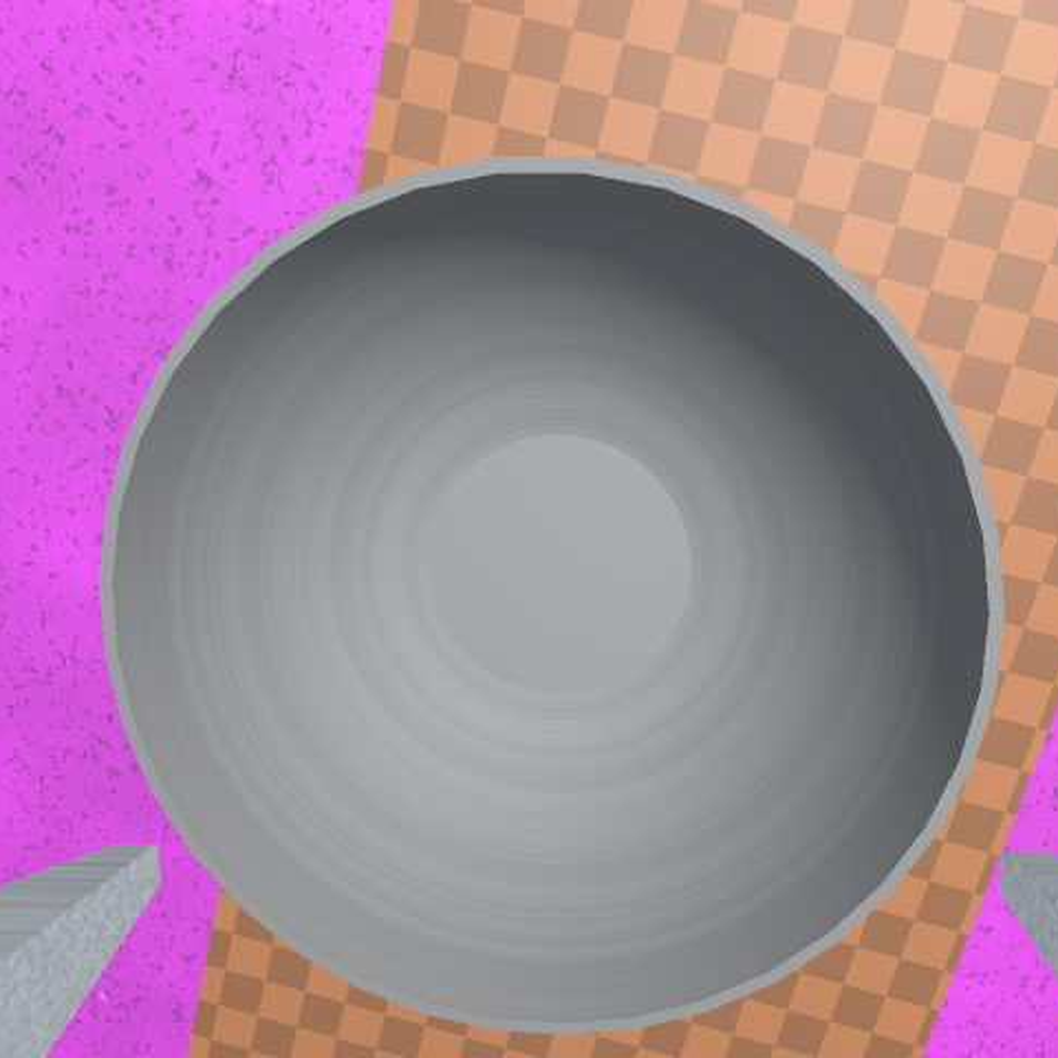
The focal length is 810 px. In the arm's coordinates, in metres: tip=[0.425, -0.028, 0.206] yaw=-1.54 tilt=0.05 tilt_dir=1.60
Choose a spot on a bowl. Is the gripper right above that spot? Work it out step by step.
Bowl: at (552, 594)
Spot straight below the gripper: (599, 591)
Offset right in the image ~ -0.014 m
Offset up in the image ~ -0.001 m
Image right, in the arm's axes = (cos(yaw), sin(yaw)) = (cos(-1.54), sin(-1.54)) = (0.031, -1.000)
Image up, in the arm's axes = (-sin(yaw), cos(yaw)) = (1.000, 0.031)
Move = offset right * image right + offset up * image up = -0.014 * (0.031, -1.000) + (-0.001) * (1.000, 0.031) = (-0.001, 0.014) m
Target = tip + move = (0.425, -0.028) + (-0.001, 0.014) = (0.424, -0.014) m
Distance to move = sqrt((-0.001)**2 + 0.014**2) = 0.014 m
Lined up (within 0.02 m)? 0.014 < 0.02, so yes
